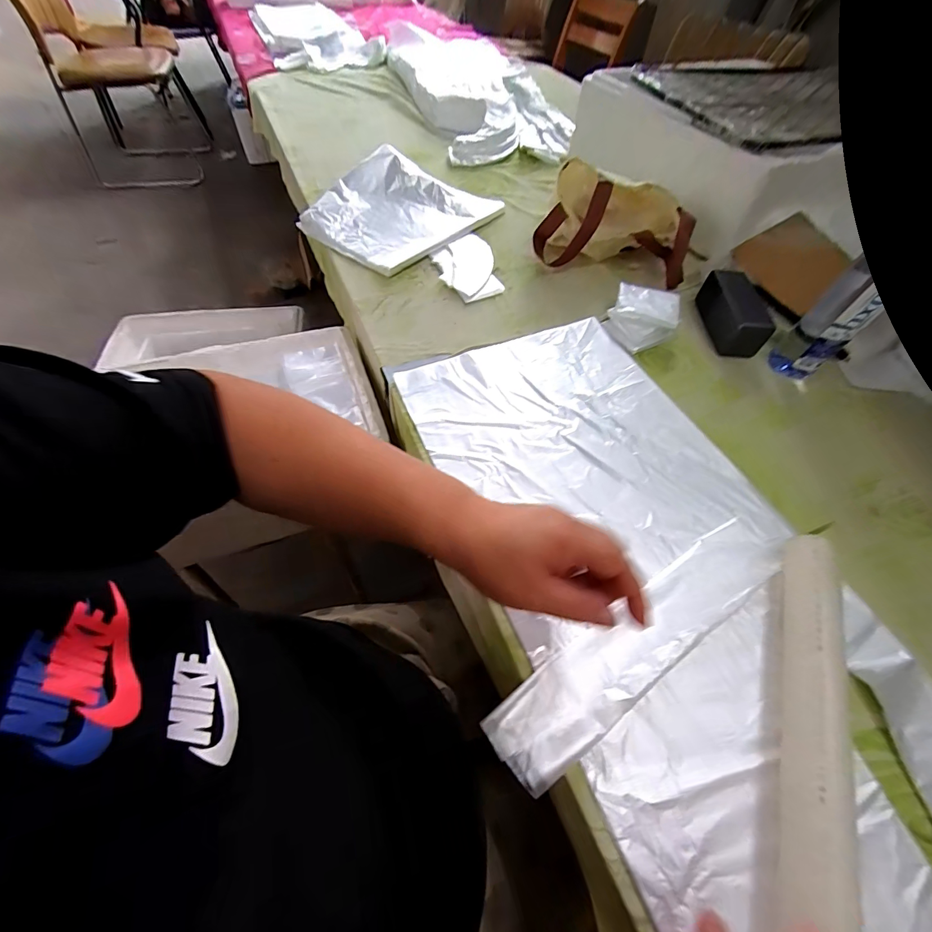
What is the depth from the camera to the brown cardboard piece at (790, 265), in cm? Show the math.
Edges: (744, 240), (815, 303)
Real size parallel to the image plane: about 14.3 cm
Size in pixels = sqrt((815 - 744)^2 + (303 - 240)^2) = 95 px
Focal length: about 410 px
Distance = focal length * real size / size in pixels = 410 * 14.3 / 95 = 61.7 cm
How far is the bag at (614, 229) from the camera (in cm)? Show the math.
Edges: (544, 218), (689, 250)
Real size parallel to the image plane: about 23.3 cm
Size in pixels = sqrt((689 - 544)^2 + (250 - 218)^2) = 148 px
Distance = focal length * real size / size in pixels = 410 * 23.3 / 148 = 64.5 cm
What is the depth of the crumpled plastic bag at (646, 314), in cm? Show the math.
Edges: (602, 322), (679, 322)
Real size parallel to the image plane: about 11.0 cm
Size in pixels = 679 - 602 = 77 px
Distance = focal length * real size / size in pixels = 410 * 11.0 / 77 = 58.6 cm
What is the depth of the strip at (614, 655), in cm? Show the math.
Edges: (507, 763), (750, 532)
Real size parallel to the image plane: about 28.8 cm
Size in pixels = sqrt((750 - 507)^2 + (763 - 532)^2) = 335 px
Distance = focal length * real size / size in pixels = 410 * 28.8 / 335 = 35.2 cm
